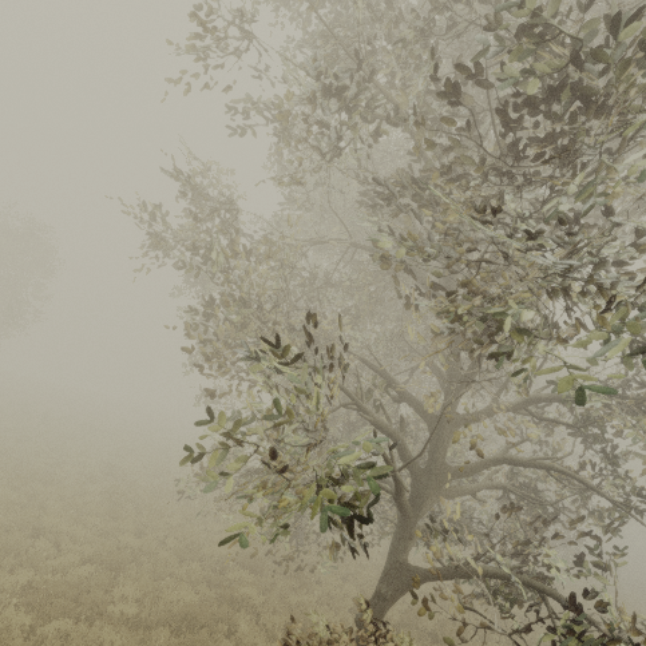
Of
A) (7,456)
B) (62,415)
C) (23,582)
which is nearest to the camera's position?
(23,582)

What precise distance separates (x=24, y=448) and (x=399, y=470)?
17742 mm

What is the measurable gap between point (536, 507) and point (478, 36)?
10.6 metres

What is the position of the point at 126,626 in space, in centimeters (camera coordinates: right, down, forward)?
(-366, 574, 810)

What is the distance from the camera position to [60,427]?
85.6ft

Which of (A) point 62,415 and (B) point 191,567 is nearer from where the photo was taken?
(B) point 191,567

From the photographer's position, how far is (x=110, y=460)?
20.5 metres

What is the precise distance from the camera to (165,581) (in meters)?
9.79

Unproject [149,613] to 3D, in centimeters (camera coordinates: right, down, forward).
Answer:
(-349, 591, 871)

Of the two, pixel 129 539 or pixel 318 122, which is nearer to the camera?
pixel 318 122

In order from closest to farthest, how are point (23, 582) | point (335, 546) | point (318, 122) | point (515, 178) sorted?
point (335, 546) < point (515, 178) < point (318, 122) < point (23, 582)

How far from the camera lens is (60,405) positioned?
34.5 m

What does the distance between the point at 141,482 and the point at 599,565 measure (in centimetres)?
1680

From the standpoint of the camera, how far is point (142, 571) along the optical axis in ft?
31.0

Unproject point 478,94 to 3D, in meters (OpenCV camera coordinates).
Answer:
(3.41, -4.94, 9.31)

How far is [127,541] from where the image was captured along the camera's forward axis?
11.4 meters

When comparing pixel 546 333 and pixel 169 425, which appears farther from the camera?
pixel 169 425

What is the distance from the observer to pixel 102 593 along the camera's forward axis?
8.72 metres

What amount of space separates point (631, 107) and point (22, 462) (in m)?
20.6

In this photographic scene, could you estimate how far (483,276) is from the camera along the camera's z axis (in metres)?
4.21

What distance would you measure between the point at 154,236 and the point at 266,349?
22.2ft

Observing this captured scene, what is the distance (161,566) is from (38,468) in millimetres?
8979
